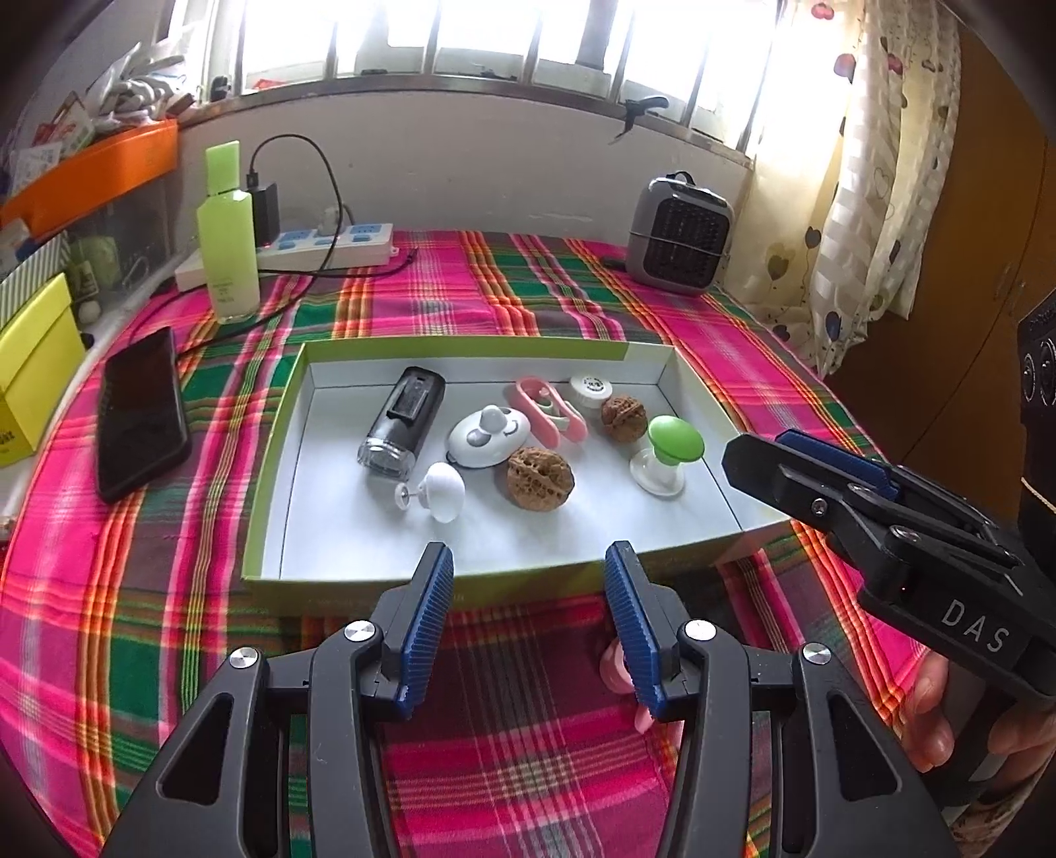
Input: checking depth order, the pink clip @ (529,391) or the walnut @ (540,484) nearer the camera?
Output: the walnut
